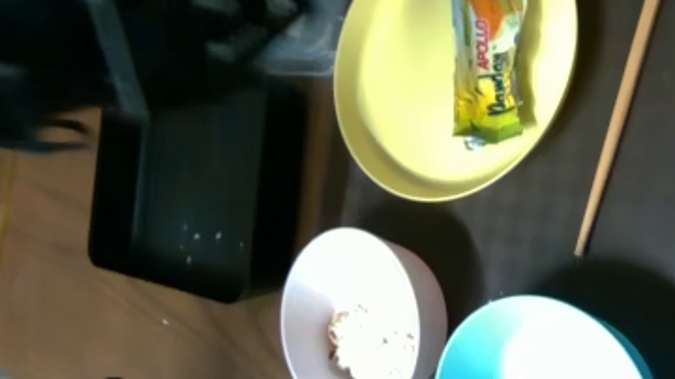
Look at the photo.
Looking at this photo, what's the depth of the spot at pixel (x=638, y=90)? Answer in m.
Around 0.300 metres.

Does the camera see the spot at pixel (x=617, y=211) from a shorter distance than the spot at pixel (x=494, y=171)?
yep

What is the Euclidean distance between the spot at pixel (x=638, y=90) and the spot at pixel (x=434, y=224)? Answer in m.
About 0.150 metres.

